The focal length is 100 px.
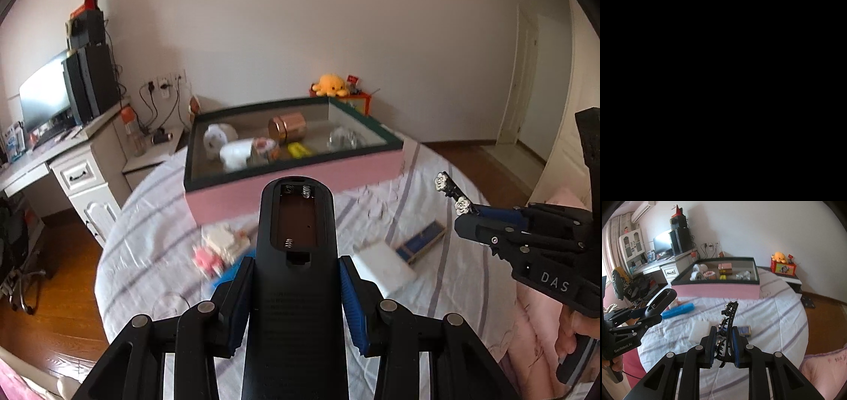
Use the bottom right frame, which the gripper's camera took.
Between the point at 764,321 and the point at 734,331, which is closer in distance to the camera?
the point at 734,331

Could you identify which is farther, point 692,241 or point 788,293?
point 692,241

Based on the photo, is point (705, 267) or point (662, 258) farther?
point (662, 258)

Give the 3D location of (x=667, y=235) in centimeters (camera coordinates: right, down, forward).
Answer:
(-89.2, -104.5, 104.9)

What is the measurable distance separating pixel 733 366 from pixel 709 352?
0.311ft

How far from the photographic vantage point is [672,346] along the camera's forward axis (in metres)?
0.168

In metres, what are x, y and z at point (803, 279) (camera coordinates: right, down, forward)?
(1.279, -0.363, 1.136)

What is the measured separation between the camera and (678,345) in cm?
17.1

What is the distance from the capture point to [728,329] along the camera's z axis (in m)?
0.110

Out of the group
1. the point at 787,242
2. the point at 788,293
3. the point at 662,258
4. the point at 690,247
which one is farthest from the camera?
the point at 662,258

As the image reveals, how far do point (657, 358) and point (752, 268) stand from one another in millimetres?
482

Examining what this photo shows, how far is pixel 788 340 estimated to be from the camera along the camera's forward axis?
0.149 m

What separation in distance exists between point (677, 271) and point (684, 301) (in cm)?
91.9

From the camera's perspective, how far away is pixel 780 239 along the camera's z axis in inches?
36.42

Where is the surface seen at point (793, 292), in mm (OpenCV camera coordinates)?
(235, -31, 266)

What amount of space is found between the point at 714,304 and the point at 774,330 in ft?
0.537

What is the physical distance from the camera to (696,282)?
26.3cm

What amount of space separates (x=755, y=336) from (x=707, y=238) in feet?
4.668

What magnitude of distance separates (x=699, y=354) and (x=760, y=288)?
0.903 ft

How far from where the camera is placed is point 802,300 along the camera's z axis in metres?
1.168

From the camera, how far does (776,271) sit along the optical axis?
1.050 metres

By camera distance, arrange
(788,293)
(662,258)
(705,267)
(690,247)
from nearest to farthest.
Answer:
(788,293), (705,267), (690,247), (662,258)

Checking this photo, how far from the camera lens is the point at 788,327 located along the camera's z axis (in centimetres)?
17.1
